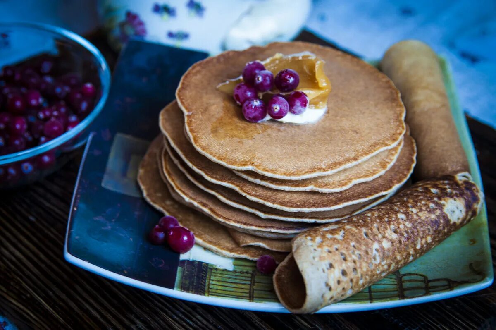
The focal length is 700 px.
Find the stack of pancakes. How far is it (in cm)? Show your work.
Position in the image: (275, 157)
Edge pixels: (140, 183), (406, 129)
Span in pixels = √((406 - 140)² + (183 - 129)²) = 271 px
Actual span ≈ 15.5 cm
Distance from the camera = focal length · actual span / span in pixels = 700 · 15.5 / 271 = 40.0 cm
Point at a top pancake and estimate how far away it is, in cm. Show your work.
Position in the image: (287, 143)
Edge pixels: (184, 113), (402, 119)
Span in pixels = √((402 - 184)² + (119 - 113)²) = 218 px
Actual span ≈ 12.7 cm
Distance from the camera = focal length · actual span / span in pixels = 700 · 12.7 / 218 = 40.8 cm
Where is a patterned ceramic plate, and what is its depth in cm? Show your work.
Position in the image: (204, 270)
Edge pixels: (79, 172), (487, 285)
Span in pixels = √((487 - 79)² + (285 - 172)²) = 423 px
Actual span ≈ 24.0 cm
Distance from the camera = focal length · actual span / span in pixels = 700 · 24.0 / 423 = 39.7 cm
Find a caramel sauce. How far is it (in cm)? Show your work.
Position in the image: (305, 72)
Edge pixels: (220, 84), (327, 79)
Span in pixels = √((327 - 220)² + (84 - 79)²) = 107 px
Actual span ≈ 6.3 cm
Distance from the camera = focal length · actual span / span in pixels = 700 · 6.3 / 107 = 41.2 cm
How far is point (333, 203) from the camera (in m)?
0.38
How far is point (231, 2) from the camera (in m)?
0.54
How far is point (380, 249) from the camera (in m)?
0.37
